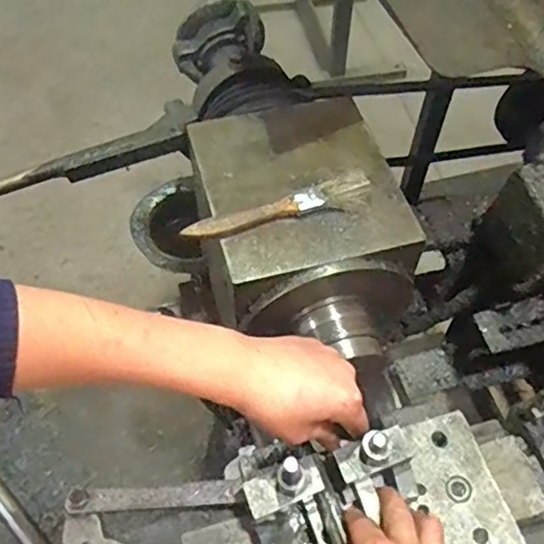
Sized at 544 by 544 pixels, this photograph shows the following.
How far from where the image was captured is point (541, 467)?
51.4cm

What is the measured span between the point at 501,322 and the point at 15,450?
47.09 inches

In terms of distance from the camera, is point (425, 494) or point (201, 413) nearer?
point (425, 494)

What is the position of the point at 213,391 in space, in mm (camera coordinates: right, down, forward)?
(-37, 75, 385)

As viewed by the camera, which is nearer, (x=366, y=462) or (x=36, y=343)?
(x=36, y=343)

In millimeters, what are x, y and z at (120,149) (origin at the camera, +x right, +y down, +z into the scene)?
(-156, -127, 633)

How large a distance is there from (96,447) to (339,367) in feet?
3.821

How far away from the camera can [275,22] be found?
2.345 meters

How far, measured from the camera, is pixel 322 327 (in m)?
0.482

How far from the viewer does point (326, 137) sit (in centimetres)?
53.6

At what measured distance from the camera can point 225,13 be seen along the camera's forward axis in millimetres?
697

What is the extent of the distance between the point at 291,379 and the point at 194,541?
173 millimetres

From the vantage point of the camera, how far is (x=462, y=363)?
2.467ft

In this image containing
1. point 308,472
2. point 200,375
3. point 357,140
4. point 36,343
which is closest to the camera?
point 36,343

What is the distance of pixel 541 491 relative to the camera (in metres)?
0.498

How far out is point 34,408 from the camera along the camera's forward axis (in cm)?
145.6

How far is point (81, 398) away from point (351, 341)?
113.6cm

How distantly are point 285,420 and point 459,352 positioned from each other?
1.378 ft

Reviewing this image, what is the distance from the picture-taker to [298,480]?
413 mm

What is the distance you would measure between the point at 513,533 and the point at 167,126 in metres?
0.489

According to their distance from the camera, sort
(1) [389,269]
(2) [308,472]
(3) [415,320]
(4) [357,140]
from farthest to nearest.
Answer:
(3) [415,320]
(4) [357,140]
(1) [389,269]
(2) [308,472]

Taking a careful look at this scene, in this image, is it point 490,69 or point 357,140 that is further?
point 490,69

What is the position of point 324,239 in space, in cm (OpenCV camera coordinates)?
(4.0, -2.5, 47.0)
